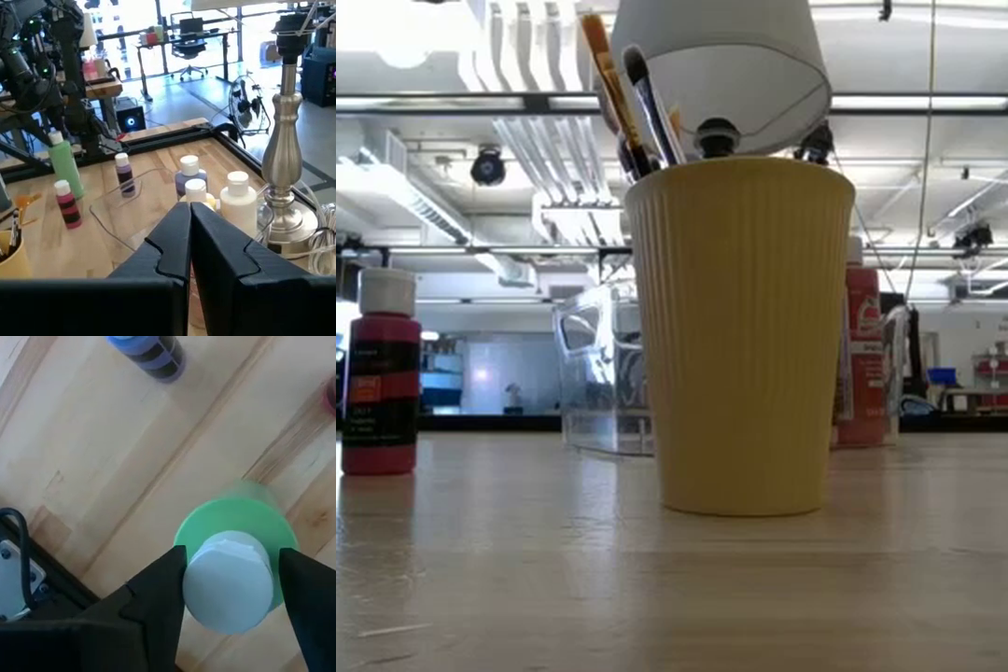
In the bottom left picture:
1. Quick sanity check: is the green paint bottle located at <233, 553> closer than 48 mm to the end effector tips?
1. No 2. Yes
2. Yes
